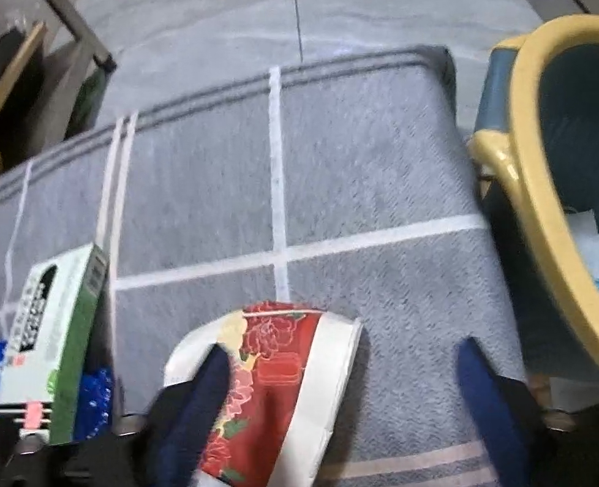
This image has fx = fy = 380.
How much distance lies between point column 50, row 168 and point column 308, row 86, point to point (inches)? Answer in a sentence.
Answer:
The straight-line distance between point column 50, row 168 and point column 308, row 86 is 9.1 inches.
Point column 563, row 237 is it farther from camera than point column 220, row 328? (Y/N)
Answer:
N
Quick check: how far is point column 373, row 138 from point column 220, row 328 (inches)? Answer in a sentence.
Answer:
The actual distance between point column 373, row 138 and point column 220, row 328 is close to 5.2 inches.
Depth to point column 373, row 138, please. Report lengths in inches. Answer in a sentence.
Answer:
Judging by eye, point column 373, row 138 is 8.1 inches from the camera.
Point column 351, row 291 is how far from point column 563, row 237 (inches)? Answer in a sentence.
Answer:
Measured in 3D, the distance from point column 563, row 237 to point column 351, row 291 is 4.0 inches.
